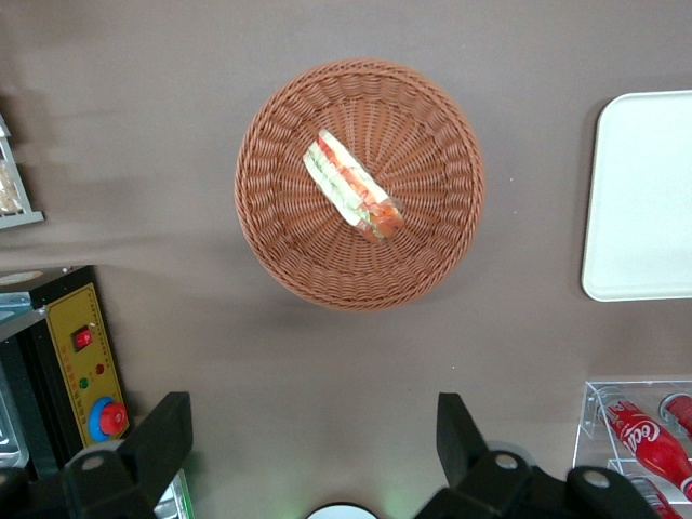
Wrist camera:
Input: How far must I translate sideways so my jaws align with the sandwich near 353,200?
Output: right by 0.018 m
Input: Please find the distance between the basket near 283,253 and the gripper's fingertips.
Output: 0.390 m
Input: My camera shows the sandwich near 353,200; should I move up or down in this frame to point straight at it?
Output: up
